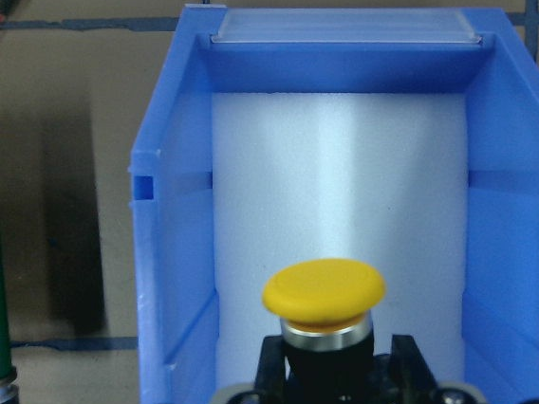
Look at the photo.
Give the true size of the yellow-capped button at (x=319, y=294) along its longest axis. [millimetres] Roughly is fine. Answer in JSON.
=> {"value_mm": 42}
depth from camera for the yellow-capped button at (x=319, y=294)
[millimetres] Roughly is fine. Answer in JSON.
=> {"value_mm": 142}
